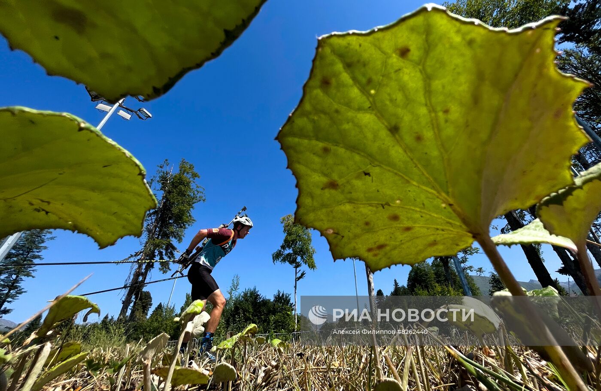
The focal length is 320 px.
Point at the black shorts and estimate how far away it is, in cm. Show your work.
Pixel: (201, 282)
Edge pixels: (196, 262), (205, 299)
Size in pixels = √((205 - 196)² + (299 - 262)²) = 38 px
Actual size ≈ 42.5 cm
Distance = focal length × actual size / size in pixels = 320 × 42.5 / 38 = 357.9 cm
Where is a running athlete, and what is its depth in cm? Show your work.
Pixel: (205, 268)
Edge pixels: (198, 353), (235, 216)
Size in pixels = √((235 - 198)² + (353 - 216)²) = 142 px
Actual size ≈ 164.9 cm
Distance = focal length × actual size / size in pixels = 320 × 164.9 / 142 = 371.6 cm
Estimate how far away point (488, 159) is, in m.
0.927
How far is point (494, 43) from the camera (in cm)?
86.6
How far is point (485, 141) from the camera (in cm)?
92.0
